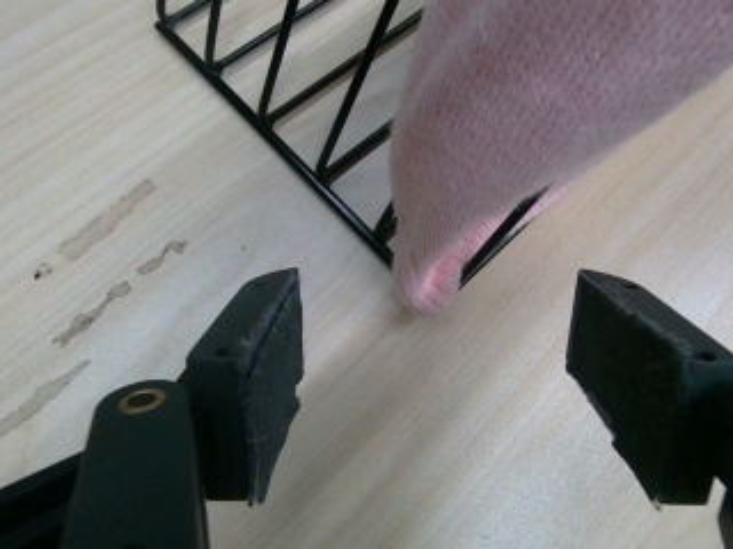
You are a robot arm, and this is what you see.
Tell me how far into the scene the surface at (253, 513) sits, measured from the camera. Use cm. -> 15.3
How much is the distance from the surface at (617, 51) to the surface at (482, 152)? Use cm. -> 2.8
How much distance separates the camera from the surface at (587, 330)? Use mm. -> 101
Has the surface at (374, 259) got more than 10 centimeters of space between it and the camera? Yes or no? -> Yes.
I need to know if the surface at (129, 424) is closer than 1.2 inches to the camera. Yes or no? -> No.
